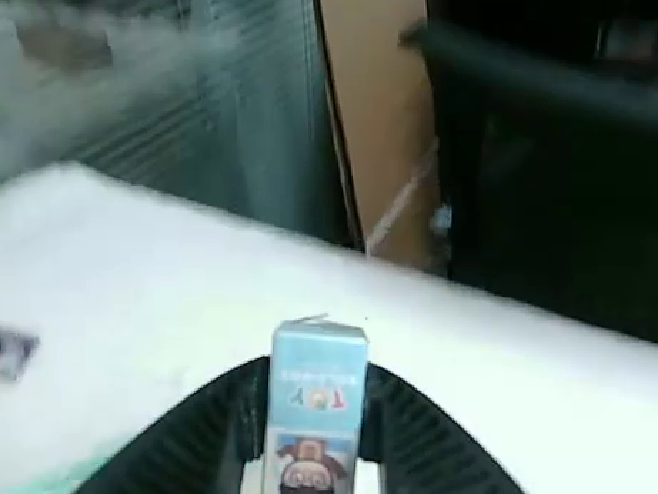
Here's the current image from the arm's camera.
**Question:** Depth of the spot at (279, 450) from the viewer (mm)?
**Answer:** About 127 mm

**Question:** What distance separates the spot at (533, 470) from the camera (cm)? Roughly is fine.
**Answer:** About 42 cm

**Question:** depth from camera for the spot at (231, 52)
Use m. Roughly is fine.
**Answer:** About 1.04 m

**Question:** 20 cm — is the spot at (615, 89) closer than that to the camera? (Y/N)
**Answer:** N

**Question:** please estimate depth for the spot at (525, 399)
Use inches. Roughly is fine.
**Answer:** About 18 in

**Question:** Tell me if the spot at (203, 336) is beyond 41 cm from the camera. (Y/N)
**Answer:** Y

